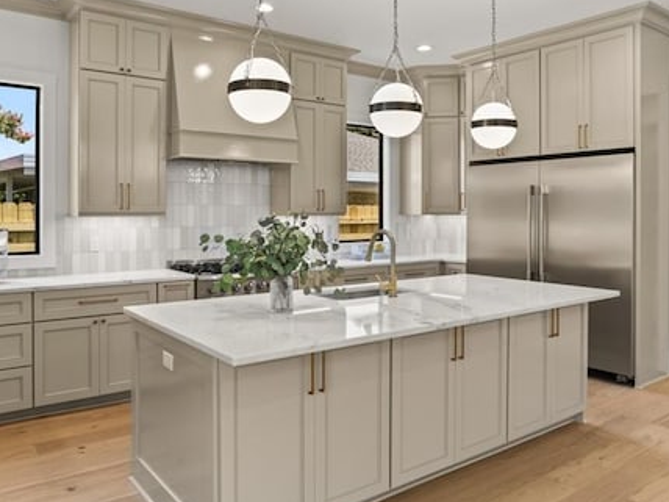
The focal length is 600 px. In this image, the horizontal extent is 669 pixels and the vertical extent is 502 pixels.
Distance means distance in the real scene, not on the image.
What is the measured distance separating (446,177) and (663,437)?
335 centimetres

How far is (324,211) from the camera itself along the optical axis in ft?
18.1

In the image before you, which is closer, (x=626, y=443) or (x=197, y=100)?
(x=626, y=443)

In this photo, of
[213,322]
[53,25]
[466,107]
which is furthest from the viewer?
[466,107]

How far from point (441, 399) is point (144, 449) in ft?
4.63

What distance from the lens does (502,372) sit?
10.5ft

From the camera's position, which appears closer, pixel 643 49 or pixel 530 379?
pixel 530 379

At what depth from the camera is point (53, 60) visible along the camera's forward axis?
4283 millimetres

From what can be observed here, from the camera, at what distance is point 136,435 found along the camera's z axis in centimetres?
288

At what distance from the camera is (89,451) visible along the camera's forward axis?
3333 millimetres

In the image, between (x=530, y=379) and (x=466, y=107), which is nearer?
(x=530, y=379)

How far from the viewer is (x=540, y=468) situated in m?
3.15

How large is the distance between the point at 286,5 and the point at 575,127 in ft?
8.07

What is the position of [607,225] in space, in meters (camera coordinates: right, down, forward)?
(2.10, -0.20, 4.64)

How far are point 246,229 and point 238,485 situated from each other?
10.7 ft

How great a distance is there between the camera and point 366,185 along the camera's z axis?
6325mm

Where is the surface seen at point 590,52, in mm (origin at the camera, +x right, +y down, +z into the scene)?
(1997, -1554, 4657)

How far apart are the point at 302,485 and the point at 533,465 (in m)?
1.42

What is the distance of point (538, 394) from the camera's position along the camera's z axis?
3435mm

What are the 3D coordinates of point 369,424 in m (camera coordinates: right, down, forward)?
(0.15, 0.74, 2.60)

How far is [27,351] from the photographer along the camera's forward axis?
12.3ft

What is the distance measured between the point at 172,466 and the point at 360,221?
160 inches

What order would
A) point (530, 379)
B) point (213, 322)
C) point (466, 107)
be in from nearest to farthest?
1. point (213, 322)
2. point (530, 379)
3. point (466, 107)
